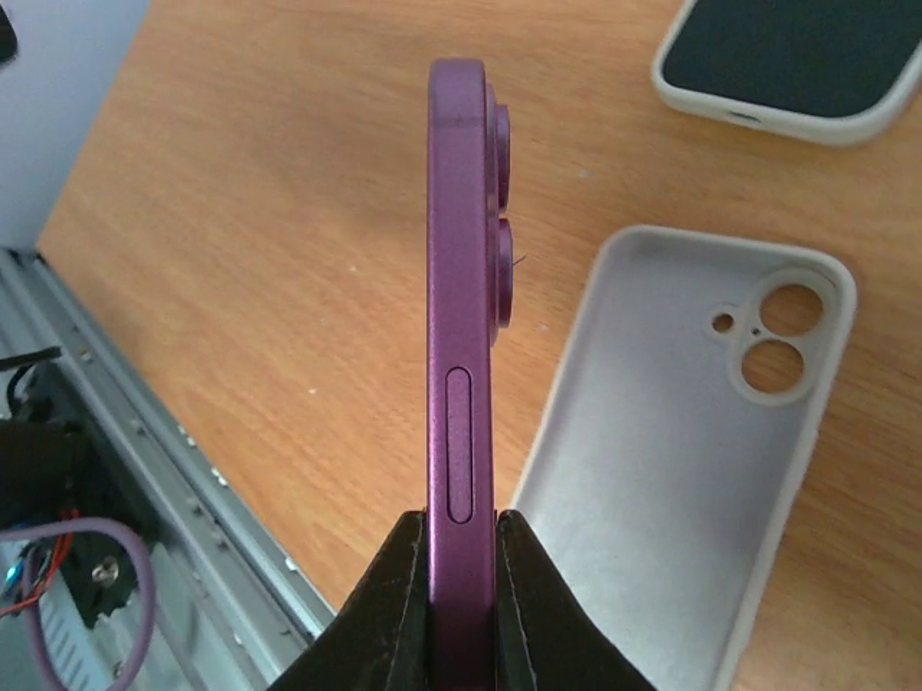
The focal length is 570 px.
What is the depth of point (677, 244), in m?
0.187
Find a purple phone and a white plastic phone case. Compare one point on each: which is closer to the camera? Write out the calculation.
Purple phone: at (468, 128), depth ~ 7.3 cm
White plastic phone case: at (667, 467), depth ~ 17.2 cm
Comparison: 7.3 < 17.2
Answer: purple phone
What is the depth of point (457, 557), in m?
0.063
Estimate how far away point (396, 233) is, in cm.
25.9
